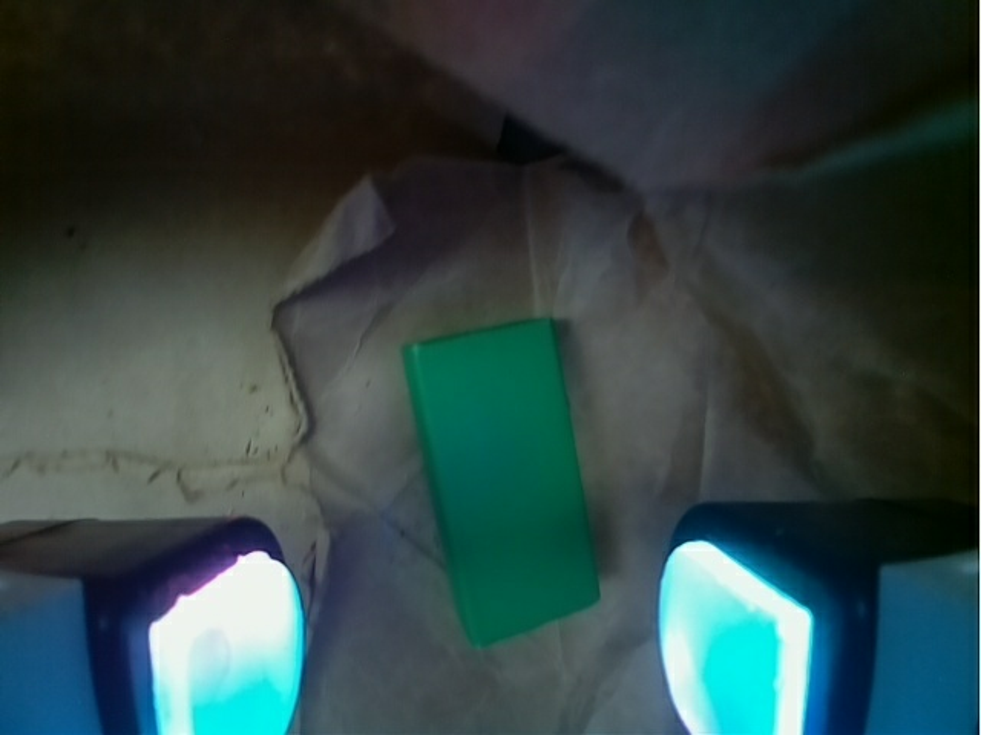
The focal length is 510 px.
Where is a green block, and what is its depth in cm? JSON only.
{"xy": [488, 386], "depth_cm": 9.8}
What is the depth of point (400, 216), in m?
0.114
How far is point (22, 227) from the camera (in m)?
0.096
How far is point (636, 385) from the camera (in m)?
0.116
